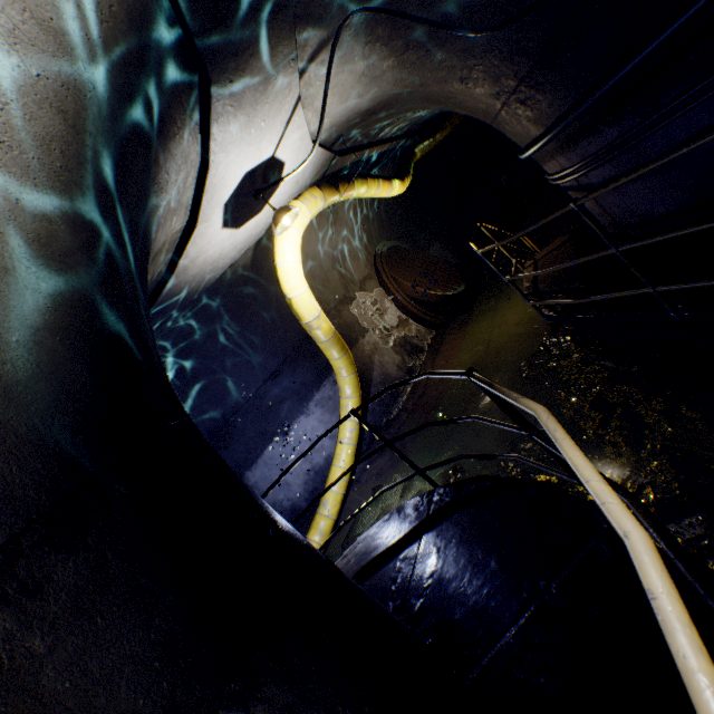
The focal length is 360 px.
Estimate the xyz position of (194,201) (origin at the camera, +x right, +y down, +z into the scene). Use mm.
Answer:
(-1627, -1560, 3578)

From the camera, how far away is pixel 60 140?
5.15 ft

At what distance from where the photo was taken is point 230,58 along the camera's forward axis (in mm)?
2492

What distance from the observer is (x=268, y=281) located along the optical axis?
21.6 ft

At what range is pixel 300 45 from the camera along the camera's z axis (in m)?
3.13

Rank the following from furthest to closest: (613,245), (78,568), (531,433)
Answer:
(613,245) > (531,433) > (78,568)

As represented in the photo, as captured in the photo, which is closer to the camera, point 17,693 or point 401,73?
point 17,693

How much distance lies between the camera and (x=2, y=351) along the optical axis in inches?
47.6

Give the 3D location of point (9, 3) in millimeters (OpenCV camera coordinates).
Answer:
(-1247, -1267, 1281)

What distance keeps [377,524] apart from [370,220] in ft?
26.9

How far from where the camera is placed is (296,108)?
145 inches

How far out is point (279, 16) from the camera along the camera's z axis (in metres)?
2.57

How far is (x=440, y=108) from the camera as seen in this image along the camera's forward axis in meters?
5.01

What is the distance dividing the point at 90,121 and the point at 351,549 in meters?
4.48

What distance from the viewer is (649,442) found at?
3406 millimetres

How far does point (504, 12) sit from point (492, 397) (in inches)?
134

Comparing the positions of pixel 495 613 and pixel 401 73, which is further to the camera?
pixel 401 73

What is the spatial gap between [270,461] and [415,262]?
7021mm

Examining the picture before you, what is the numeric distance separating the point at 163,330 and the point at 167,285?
1.22 m

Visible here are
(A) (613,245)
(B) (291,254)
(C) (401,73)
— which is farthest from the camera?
(B) (291,254)

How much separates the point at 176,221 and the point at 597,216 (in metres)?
5.31

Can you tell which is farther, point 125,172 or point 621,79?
point 621,79

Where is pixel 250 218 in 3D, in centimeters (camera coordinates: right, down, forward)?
(-142, -185, 477)
